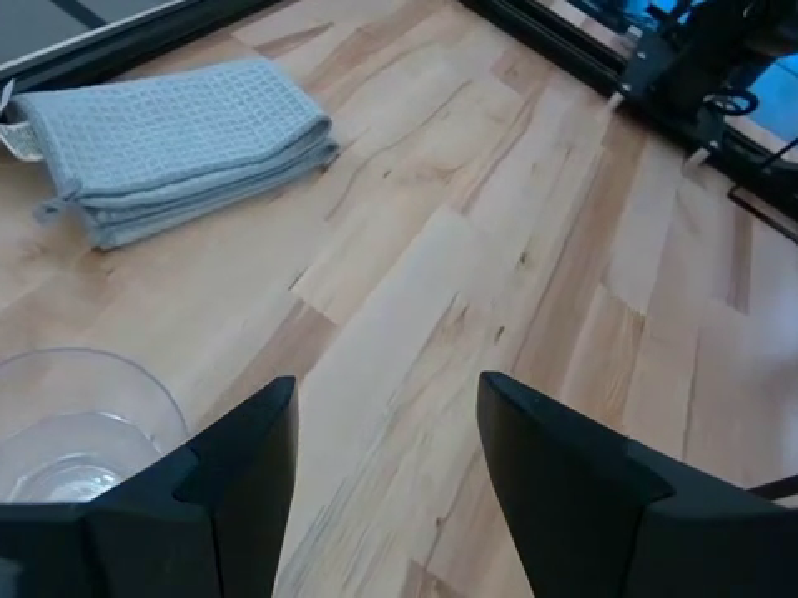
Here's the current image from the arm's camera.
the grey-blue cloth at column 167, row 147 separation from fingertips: 26.1cm
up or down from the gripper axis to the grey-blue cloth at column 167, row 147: up
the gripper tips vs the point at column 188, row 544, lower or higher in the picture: higher
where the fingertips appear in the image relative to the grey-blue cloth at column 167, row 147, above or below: below
